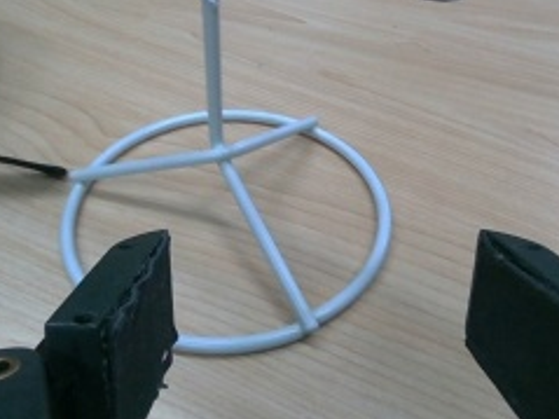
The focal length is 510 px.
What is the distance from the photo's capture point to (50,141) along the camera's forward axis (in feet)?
0.81

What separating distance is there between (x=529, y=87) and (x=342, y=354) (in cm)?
20.8

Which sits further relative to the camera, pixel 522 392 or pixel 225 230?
pixel 225 230

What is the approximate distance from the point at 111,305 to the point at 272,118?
0.20 meters

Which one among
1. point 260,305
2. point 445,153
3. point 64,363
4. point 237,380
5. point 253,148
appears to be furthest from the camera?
point 445,153

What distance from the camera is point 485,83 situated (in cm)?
29.4

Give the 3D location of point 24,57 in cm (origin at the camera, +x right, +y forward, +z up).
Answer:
(-15.1, 30.2, 9.0)

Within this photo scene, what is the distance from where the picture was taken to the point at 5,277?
190 millimetres

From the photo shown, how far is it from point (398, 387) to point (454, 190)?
102mm

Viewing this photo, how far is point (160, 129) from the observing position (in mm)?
251

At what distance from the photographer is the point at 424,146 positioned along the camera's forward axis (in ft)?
0.83

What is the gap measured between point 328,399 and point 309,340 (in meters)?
0.02

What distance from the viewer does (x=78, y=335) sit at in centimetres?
6.6

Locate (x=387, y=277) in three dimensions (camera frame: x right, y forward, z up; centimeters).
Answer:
(4.1, 19.5, -2.6)

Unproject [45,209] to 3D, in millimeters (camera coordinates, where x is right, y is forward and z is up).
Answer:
(-99, 216, 0)

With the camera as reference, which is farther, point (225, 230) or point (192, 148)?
point (192, 148)

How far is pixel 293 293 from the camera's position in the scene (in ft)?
0.58

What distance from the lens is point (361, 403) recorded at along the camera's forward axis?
0.16m

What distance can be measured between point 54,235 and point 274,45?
7.16 inches

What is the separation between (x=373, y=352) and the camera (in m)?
0.17

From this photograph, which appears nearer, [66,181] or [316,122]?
[66,181]

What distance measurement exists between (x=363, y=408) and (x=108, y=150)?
159 mm

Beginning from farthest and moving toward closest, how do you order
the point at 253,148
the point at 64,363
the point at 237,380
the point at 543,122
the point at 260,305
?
the point at 543,122 → the point at 253,148 → the point at 260,305 → the point at 237,380 → the point at 64,363
